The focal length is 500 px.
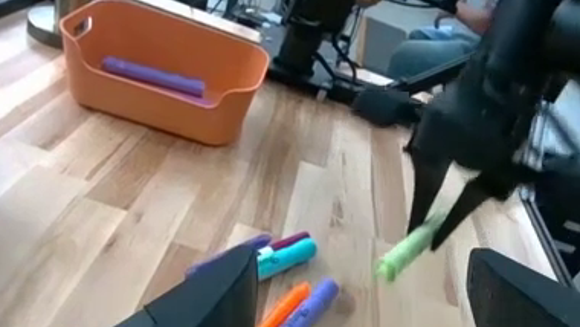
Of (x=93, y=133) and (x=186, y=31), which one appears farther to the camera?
(x=186, y=31)

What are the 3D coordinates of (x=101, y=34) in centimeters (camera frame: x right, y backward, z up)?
(-21.6, -59.5, 14.8)

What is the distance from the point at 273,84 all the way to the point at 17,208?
431mm

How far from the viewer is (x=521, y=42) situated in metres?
0.32

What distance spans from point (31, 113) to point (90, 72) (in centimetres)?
7.1

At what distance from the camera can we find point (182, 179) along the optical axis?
0.49m

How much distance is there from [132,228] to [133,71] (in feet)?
0.85

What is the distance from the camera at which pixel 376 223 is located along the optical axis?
52.6 cm

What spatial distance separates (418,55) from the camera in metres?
2.21

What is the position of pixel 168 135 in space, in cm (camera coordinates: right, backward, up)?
(-13.0, -54.8, 3.0)

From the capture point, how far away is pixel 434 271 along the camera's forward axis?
48.5 centimetres

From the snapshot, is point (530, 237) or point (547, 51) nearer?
point (547, 51)

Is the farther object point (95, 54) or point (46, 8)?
point (46, 8)

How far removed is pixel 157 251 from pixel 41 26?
0.39 m

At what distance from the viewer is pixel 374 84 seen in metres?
0.82

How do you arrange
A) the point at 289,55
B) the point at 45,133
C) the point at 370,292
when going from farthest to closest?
the point at 289,55, the point at 45,133, the point at 370,292

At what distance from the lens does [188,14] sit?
857 mm

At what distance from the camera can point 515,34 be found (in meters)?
0.32

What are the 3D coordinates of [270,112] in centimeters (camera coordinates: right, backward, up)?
(-2.4, -67.1, 6.7)

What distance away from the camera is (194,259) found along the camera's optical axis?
1.335ft

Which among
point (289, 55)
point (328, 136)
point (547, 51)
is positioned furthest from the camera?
point (289, 55)

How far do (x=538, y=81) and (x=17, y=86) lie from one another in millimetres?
500

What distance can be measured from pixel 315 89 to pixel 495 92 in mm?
437
